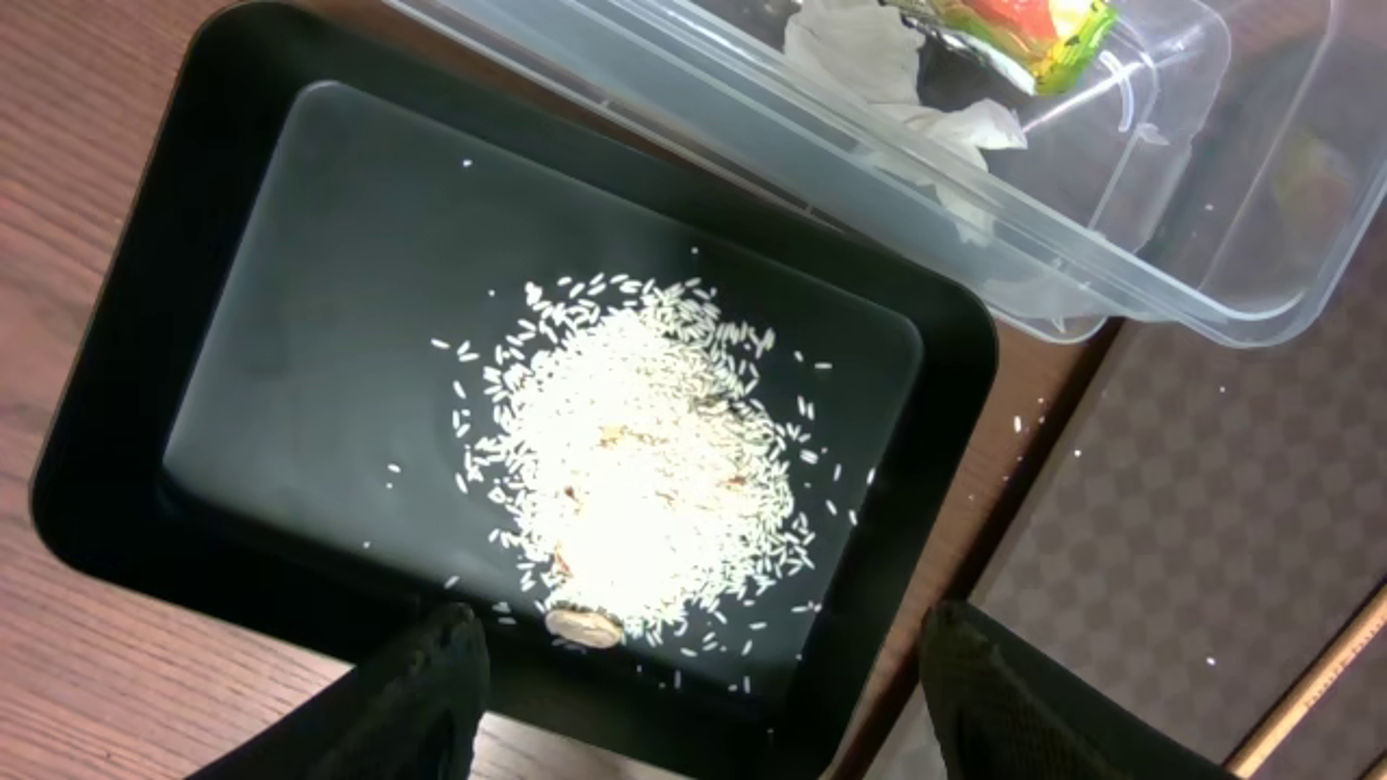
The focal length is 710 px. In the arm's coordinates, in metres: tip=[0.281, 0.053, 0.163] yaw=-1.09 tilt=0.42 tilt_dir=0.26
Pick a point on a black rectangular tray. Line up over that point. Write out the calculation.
Black rectangular tray: at (126, 529)
Spot straight below the gripper: (651, 460)
Error right in the picture ≈ -0.178 m
Error up in the picture ≈ -0.022 m
Picture right, in the arm's axes = (cos(yaw), sin(yaw)) = (cos(-1.09), sin(-1.09)) = (0.462, -0.887)
Picture up, in the arm's axes = (-sin(yaw), cos(yaw)) = (0.887, 0.462)
Move = error right * picture right + error up * picture up = -0.178 * (0.462, -0.887) + (-0.022) * (0.887, 0.462) = (-0.102, 0.148) m
Goal = tip + move = (0.281, 0.053) + (-0.102, 0.148) = (0.179, 0.201) m
Length of the move = sqrt((-0.102)^2 + 0.148^2) = 0.180 m
Lined up already (within 0.02 m)? 0.180 >= 0.02, so no
